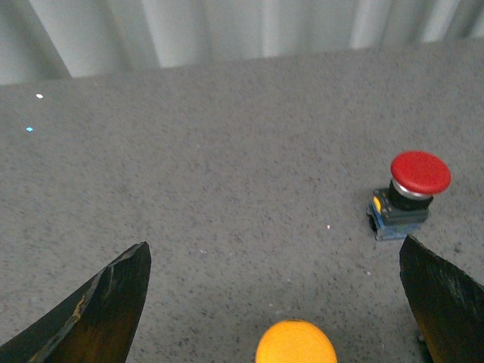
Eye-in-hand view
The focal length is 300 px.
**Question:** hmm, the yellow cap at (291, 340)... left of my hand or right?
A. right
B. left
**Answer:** A. right

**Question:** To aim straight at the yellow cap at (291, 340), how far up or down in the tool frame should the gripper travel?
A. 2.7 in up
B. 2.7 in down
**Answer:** B. 2.7 in down

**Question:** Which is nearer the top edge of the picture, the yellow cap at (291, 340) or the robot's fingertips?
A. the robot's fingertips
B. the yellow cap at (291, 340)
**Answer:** A. the robot's fingertips

